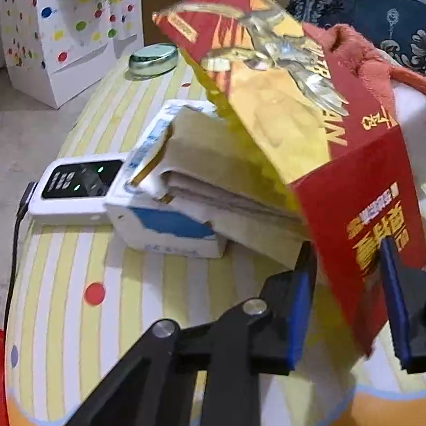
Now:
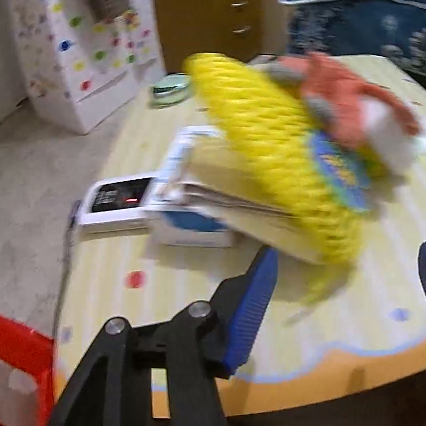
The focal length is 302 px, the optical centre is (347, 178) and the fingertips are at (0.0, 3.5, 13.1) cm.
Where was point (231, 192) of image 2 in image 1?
[227, 186]
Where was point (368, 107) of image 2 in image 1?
[400, 97]
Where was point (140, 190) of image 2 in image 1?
[109, 174]
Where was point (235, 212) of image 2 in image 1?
[229, 214]
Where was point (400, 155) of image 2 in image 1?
out of view
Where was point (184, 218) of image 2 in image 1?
[158, 218]
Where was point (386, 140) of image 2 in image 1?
[418, 137]
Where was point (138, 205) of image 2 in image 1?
[104, 194]
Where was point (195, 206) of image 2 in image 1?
[176, 203]
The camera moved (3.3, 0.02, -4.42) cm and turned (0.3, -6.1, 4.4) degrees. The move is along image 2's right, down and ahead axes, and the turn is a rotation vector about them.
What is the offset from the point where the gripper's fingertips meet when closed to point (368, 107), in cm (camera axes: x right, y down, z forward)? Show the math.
Match in image 1: (400, 97)
Lens distortion: small
With the camera's turn undone = (400, 97) rotated by (-0.3, 6.1, -4.4) degrees = (427, 92)
Shift in x = 427 - 368 = 59 px
Pixels from centre = 427 - 347 = 80 px
Depth = (focal length * move right - pixels from centre * move ahead) / shift = (302 * 3.3 - 80 * (-4.42)) / 59 = (996.6 - (-353.6)) / 59 = 1350.2 / 59 = 22.9 cm
Right of the camera = (x - centre x) * depth / focal length = (368 - 347) * 22.9 / 302 = 1.6 cm
Down from the camera = (y - centre y) * depth / focal length = (107 - 178) * 22.9 / 302 = -5.4 cm
From the fingertips = (right, down, depth) - fingertips = (1.6, -5.4, 22.9) - (0.0, 3.5, 13.1) = (1.6, -8.9, 9.8) cm
Would the fingertips close on that exact spot? no
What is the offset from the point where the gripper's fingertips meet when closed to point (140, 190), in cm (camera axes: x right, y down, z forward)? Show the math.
Match in image 1: (109, 174)
Lens distortion: too large to triangulate
Depth by eye ~ 21.7 cm
Right of the camera ~ -17.9 cm
Down from the camera ~ 1.0 cm
From the fingertips = (right, down, depth) - fingertips = (-17.9, 1.0, 21.7) - (0.0, 3.5, 13.1) = (-17.9, -2.5, 8.6) cm
Would the fingertips close on that exact spot? no
